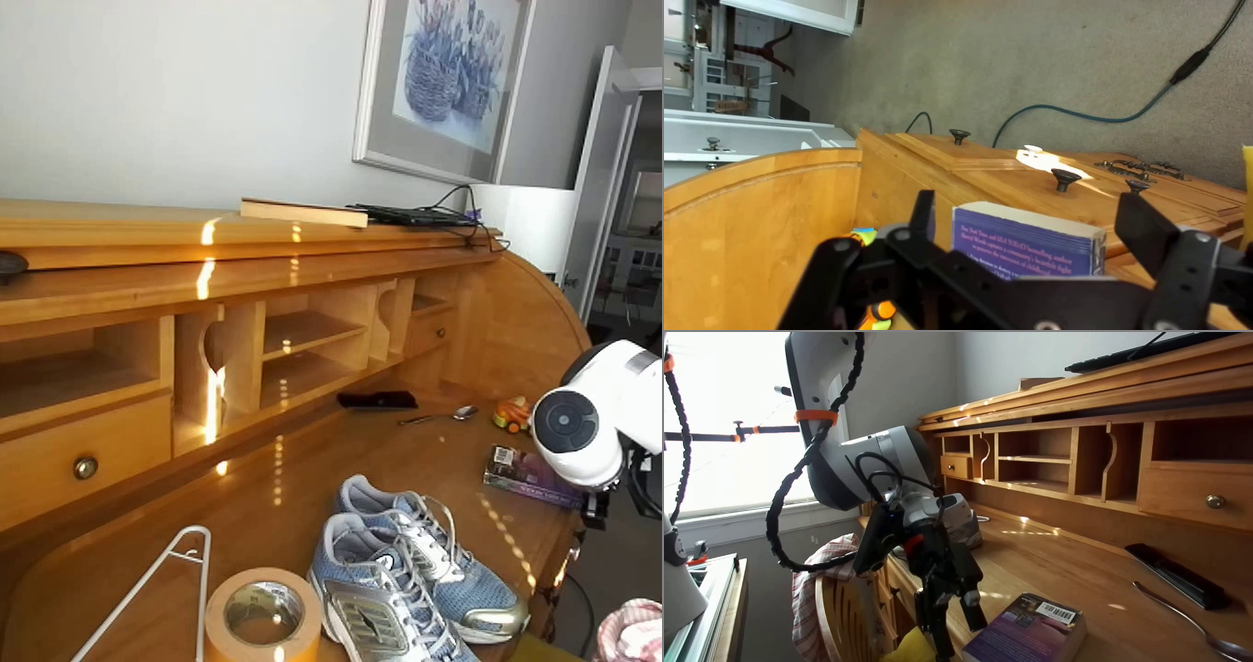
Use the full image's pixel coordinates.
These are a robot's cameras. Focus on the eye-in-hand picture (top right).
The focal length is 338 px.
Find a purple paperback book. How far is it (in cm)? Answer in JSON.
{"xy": [1018, 248], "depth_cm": 19.3}
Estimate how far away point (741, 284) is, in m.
0.428
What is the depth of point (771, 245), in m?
0.435
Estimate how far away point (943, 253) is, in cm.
9.7
